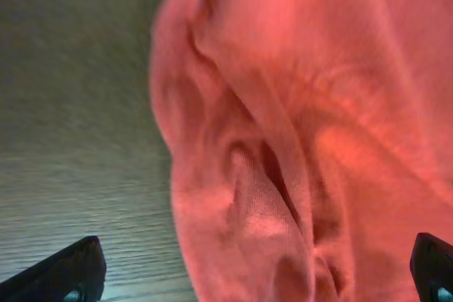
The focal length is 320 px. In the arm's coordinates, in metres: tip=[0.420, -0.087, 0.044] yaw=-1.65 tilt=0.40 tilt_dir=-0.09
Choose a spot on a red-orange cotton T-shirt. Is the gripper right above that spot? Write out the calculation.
Red-orange cotton T-shirt: pixel (362, 80)
Going straight down, the gripper lands at: (258, 206)
Error right in the image ≈ 0.049 m
Error up in the image ≈ 0.058 m
Image right, in the arm's axes = (cos(yaw), sin(yaw)) = (cos(-1.65), sin(-1.65)) = (-0.079, -0.997)
Image up, in the arm's axes = (-sin(yaw), cos(yaw)) = (0.997, -0.079)
Move = error right × image right + error up × image up = 0.049 × (-0.079, -0.997) + 0.058 × (0.997, -0.079) = (0.054, -0.053) m
Goal = tip + move = (0.420, -0.087) + (0.054, -0.053) = (0.474, -0.140) m
Length of the move = √(0.054² + (-0.053)²) = 0.076 m
Lined up (within 0.02 m)? 0.076 ≥ 0.02, so no
